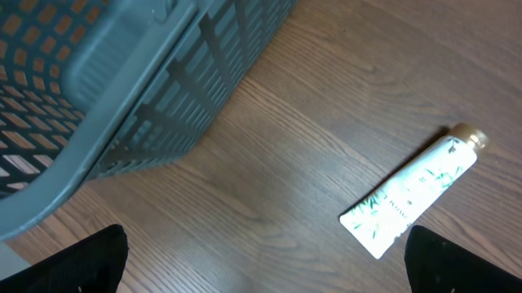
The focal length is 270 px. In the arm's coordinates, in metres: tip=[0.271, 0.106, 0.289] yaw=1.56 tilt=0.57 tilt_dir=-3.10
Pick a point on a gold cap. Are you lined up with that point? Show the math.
Gold cap: at (466, 133)
Going straight down, the gripper lands at: (267, 194)
Error right in the picture ≈ 0.263 m
Error up in the picture ≈ 0.086 m
Picture right, in the arm's axes = (cos(yaw), sin(yaw)) = (cos(1.56), sin(1.56)) = (0.011, 1.000)
Picture up, in the arm's axes = (-sin(yaw), cos(yaw)) = (-1.000, 0.011)
Move = error right * picture right + error up * picture up = 0.263 * (0.011, 1.000) + 0.086 * (-1.000, 0.011) = (-0.083, 0.264) m
Goal = tip + move = (0.271, 0.106) + (-0.083, 0.264) = (0.188, 0.370) m
Length of the move = sqrt((-0.083)^2 + 0.264^2) = 0.277 m
Lined up (within 0.02 m)? 0.277 >= 0.02, so no
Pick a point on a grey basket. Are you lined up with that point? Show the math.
Grey basket: at (120, 85)
Going straight down, the gripper lands at: (267, 194)
Error right in the picture ≈ -0.076 m
Error up in the picture ≈ 0.070 m
Picture right, in the arm's axes = (cos(yaw), sin(yaw)) = (cos(1.56), sin(1.56)) = (0.011, 1.000)
Picture up, in the arm's axes = (-sin(yaw), cos(yaw)) = (-1.000, 0.011)
Move = error right * picture right + error up * picture up = -0.076 * (0.011, 1.000) + 0.070 * (-1.000, 0.011) = (-0.071, -0.075) m
Goal = tip + move = (0.271, 0.106) + (-0.071, -0.075) = (0.200, 0.031) m
Length of the move = sqrt((-0.071)^2 + (-0.075)^2) = 0.103 m
Lined up (within 0.02 m)? 0.103 >= 0.02, so no
